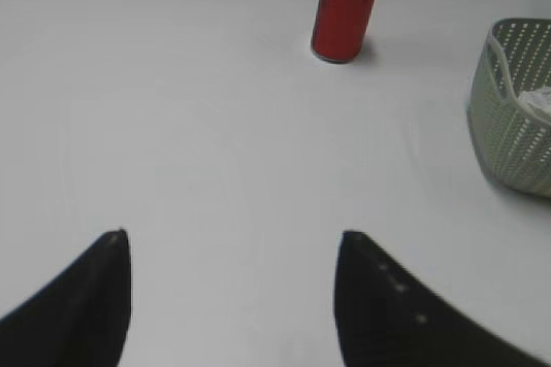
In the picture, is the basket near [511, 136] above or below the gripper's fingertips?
above

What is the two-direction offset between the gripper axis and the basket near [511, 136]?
right by 0.205 meters, then down by 0.059 meters

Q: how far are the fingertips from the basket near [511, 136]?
approx 0.327 meters

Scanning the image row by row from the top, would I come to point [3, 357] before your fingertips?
no

